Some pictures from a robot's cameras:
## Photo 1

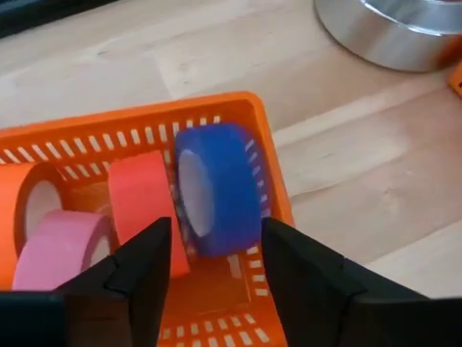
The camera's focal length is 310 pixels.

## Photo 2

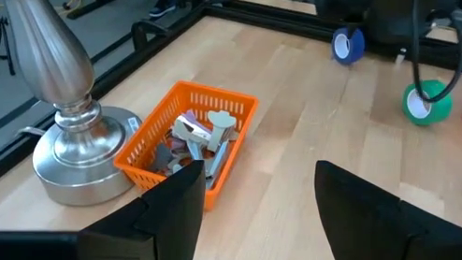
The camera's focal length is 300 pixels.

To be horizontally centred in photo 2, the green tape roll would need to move left.
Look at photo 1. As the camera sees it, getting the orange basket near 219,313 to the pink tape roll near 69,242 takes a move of 6 centimeters left, 5 centimeters up and 4 centimeters back.
